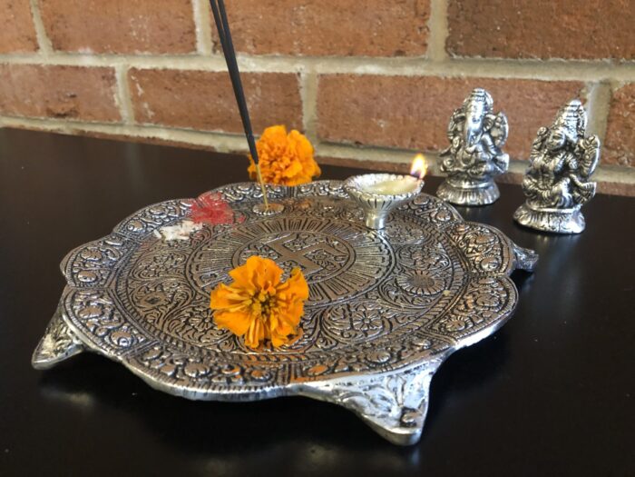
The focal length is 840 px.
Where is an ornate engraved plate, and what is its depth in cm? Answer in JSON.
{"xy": [345, 308], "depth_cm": 36.1}
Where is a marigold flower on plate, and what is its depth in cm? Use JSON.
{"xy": [260, 303], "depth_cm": 33.6}
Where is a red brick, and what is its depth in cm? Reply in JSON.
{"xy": [430, 109], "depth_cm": 63.3}
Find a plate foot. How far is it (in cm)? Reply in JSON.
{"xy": [383, 400], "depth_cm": 31.2}
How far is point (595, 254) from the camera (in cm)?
44.2
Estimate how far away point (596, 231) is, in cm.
47.4
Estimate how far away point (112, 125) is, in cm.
82.4
